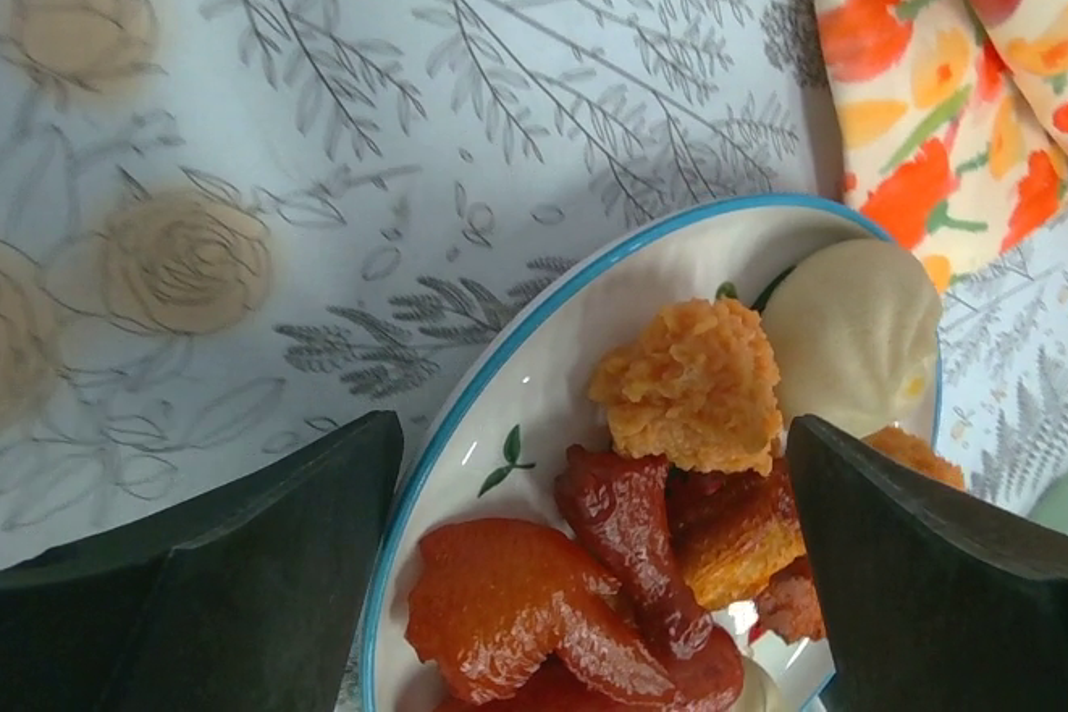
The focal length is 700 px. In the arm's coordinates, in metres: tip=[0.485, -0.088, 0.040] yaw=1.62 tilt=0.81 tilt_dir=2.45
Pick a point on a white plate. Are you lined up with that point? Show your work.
White plate: at (538, 396)
Spot straight below the gripper: (567, 402)
Gap right in the image: about -0.008 m
Gap up in the image: about 0.003 m
Image right, in the arm's axes = (cos(yaw), sin(yaw)) = (cos(1.62), sin(1.62)) = (-0.049, 0.999)
Image up, in the arm's axes = (-sin(yaw), cos(yaw)) = (-0.999, -0.049)
Move = gap right * image right + gap up * image up = -0.008 * (-0.049, 0.999) + 0.003 * (-0.999, -0.049) = (-0.003, -0.008) m
Target = tip + move = (0.485, -0.088) + (-0.003, -0.008) = (0.482, -0.096) m
Distance to move = sqrt((-0.003)^2 + (-0.008)^2) = 0.009 m
Lined up (within 0.02 m)? 0.009 < 0.02, so yes
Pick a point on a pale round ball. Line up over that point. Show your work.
Pale round ball: at (852, 333)
Spot straight below the gripper: (567, 402)
Gap right in the image: about 0.057 m
Gap up in the image: about 0.015 m
Image right, in the arm's axes = (cos(yaw), sin(yaw)) = (cos(1.62), sin(1.62)) = (-0.049, 0.999)
Image up, in the arm's axes = (-sin(yaw), cos(yaw)) = (-0.999, -0.049)
Move = gap right * image right + gap up * image up = 0.057 * (-0.049, 0.999) + 0.015 * (-0.999, -0.049) = (-0.018, 0.056) m
Target = tip + move = (0.485, -0.088) + (-0.018, 0.056) = (0.467, -0.032) m
Distance to move = sqrt((-0.018)^2 + 0.056^2) = 0.059 m
Lined up before moving (within 0.02 m)? 0.059 >= 0.02, so no
